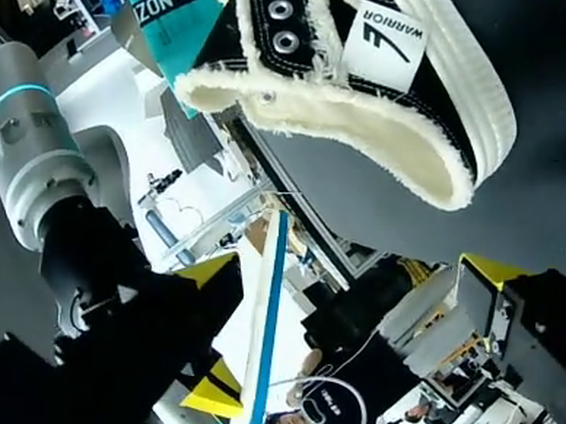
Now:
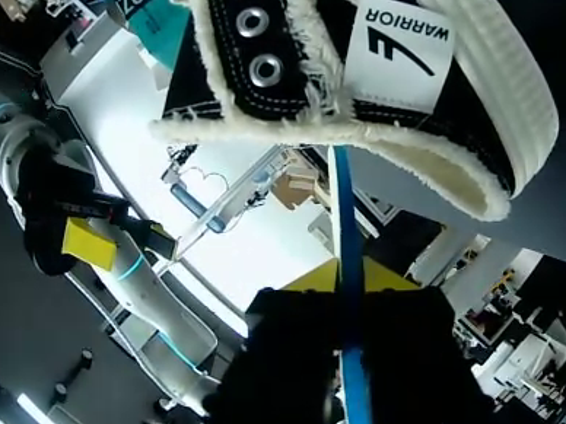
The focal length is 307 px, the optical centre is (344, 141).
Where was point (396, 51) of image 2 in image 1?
[382, 41]
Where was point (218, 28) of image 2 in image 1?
[254, 9]
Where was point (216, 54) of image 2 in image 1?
[251, 25]
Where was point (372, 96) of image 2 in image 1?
[361, 73]
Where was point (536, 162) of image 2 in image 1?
[496, 154]
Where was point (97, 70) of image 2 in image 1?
[90, 84]
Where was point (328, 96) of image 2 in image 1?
[329, 65]
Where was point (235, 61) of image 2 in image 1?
[264, 32]
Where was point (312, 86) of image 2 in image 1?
[318, 57]
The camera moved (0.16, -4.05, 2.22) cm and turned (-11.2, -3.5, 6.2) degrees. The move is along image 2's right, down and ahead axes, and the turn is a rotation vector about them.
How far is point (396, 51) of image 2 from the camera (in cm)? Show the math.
Match in image 1: (382, 41)
Lens distortion: small
With the camera's turn undone = (382, 41) rotated by (11.2, 3.5, -6.2) degrees = (390, -37)
Disparity in y = -37 − 51 = -88 px
Pixels from centre = -37 − 141 = -178 px
Depth = (focal length × move down − pixels from centre × move ahead) ÷ disparity = (307 × (-4.05) − (-178) × 2.22) ÷ (-88) = (-1243.35 − (-395.16)) ÷ (-88) = -848.19 ÷ (-88) = 9.6 cm
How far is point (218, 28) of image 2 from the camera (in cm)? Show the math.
Match in image 1: (254, 9)
Lens distortion: too large to triangulate
Estimated depth ≈ 9.1 cm
